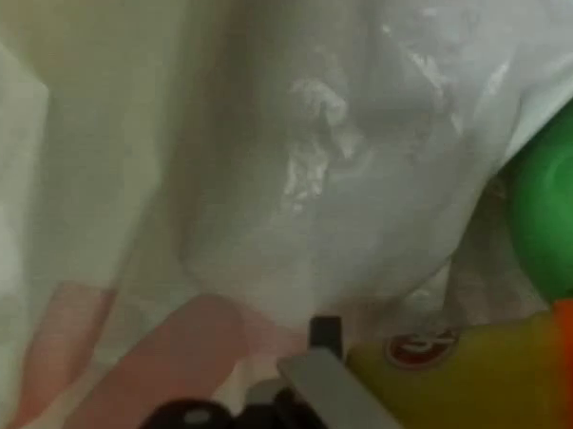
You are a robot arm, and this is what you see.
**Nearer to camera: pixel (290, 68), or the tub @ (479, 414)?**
the tub @ (479, 414)

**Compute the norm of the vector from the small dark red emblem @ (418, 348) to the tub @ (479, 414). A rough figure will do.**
2 cm

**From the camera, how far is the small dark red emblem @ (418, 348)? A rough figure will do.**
14 cm

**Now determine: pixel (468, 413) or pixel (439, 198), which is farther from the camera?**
pixel (439, 198)

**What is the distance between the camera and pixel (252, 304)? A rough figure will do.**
19 cm

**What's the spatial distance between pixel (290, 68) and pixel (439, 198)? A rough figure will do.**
5 cm

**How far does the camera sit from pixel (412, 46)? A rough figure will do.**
16 cm

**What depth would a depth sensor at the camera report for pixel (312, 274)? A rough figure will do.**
18 cm

